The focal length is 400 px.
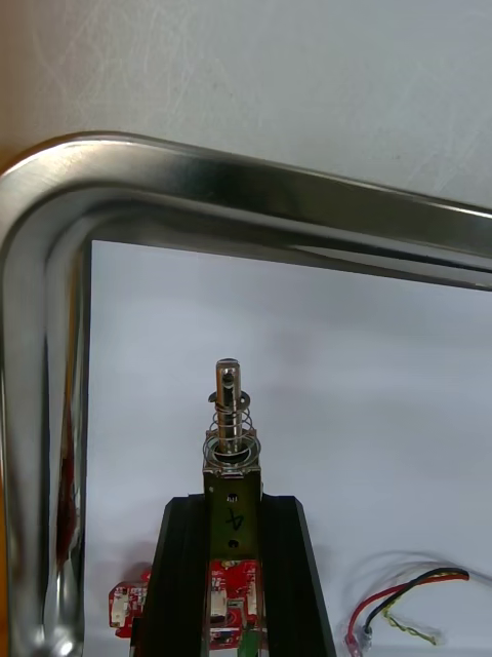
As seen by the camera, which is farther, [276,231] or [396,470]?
[396,470]

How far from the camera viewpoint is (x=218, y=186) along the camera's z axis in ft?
0.302

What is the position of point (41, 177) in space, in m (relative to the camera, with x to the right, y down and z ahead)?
(-0.043, -0.031, 0.088)

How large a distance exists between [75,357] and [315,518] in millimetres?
120

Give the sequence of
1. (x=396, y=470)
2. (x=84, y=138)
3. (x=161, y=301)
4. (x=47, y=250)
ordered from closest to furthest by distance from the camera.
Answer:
(x=84, y=138) → (x=47, y=250) → (x=161, y=301) → (x=396, y=470)

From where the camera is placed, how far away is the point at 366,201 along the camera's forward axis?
0.316ft

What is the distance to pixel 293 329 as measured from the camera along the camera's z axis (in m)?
0.139

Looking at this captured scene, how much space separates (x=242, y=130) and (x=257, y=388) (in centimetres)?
8.5

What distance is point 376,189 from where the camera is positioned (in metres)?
0.096

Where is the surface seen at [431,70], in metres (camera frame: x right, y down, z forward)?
(0.056, -0.071, 0.114)

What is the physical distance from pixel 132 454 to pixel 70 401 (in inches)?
1.25

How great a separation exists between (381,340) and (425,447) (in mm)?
55

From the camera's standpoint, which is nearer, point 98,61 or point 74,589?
point 98,61

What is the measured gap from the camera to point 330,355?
5.66 inches

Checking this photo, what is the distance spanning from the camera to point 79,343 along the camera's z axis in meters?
0.130

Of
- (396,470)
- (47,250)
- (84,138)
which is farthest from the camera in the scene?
(396,470)

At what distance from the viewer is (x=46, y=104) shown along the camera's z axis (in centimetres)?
10.8

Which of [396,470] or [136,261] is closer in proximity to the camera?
[136,261]

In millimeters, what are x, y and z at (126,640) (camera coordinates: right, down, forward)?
(-52, 153, 190)

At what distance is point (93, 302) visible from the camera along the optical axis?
0.418ft

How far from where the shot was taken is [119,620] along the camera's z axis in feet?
0.530

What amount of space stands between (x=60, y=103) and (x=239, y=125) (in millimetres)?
49

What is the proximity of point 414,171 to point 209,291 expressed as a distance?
2.91 inches
